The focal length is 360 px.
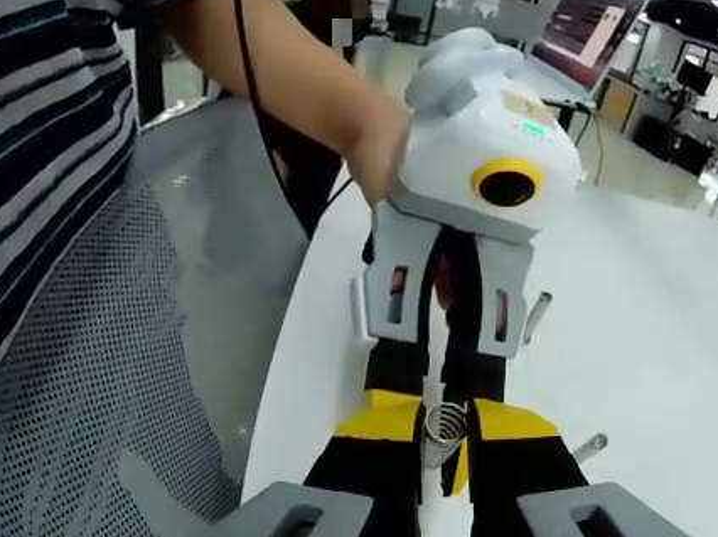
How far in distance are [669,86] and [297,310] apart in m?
5.661

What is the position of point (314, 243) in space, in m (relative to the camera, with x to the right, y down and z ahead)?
(-0.049, -0.027, 0.390)

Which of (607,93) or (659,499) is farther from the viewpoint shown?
(607,93)

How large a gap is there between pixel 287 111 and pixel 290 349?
183 mm

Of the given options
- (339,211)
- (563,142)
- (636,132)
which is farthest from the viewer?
(636,132)

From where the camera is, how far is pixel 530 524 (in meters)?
0.043

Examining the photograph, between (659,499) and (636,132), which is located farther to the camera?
(636,132)

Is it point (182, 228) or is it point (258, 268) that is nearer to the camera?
point (182, 228)

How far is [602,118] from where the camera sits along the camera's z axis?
399.5 cm

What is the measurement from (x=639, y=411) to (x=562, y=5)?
89.5 centimetres

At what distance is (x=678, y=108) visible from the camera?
305.5 centimetres

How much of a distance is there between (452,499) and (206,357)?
7.86 inches

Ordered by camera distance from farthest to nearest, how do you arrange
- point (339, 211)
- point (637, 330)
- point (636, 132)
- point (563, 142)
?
point (636, 132) > point (339, 211) > point (637, 330) > point (563, 142)

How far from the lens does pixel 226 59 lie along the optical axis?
0.227m

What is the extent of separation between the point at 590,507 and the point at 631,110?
5.491 m

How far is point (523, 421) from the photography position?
83mm

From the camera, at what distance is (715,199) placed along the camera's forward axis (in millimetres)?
2783

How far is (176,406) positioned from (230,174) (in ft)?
0.618

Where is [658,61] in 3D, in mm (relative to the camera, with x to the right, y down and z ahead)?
(4580, -3361, 3446)

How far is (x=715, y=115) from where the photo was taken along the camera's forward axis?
9.651 feet

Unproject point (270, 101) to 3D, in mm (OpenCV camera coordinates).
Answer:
(-69, -118, 235)

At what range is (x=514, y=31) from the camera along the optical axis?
4.129 meters

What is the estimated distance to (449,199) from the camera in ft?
0.451
